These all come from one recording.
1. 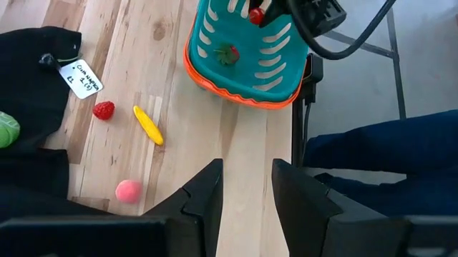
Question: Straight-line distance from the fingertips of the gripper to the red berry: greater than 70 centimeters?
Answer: No.

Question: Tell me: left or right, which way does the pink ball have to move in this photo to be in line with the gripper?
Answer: Right.

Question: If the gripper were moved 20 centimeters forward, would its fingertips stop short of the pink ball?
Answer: No.

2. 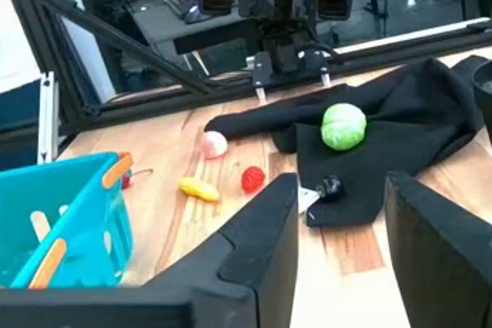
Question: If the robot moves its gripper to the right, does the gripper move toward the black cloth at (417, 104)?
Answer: Yes.

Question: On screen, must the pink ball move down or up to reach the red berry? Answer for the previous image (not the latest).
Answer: Up.

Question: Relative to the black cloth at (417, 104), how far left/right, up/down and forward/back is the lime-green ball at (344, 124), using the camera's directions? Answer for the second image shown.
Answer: Left 8.7 centimeters, down 2.2 centimeters and back 3.4 centimeters.

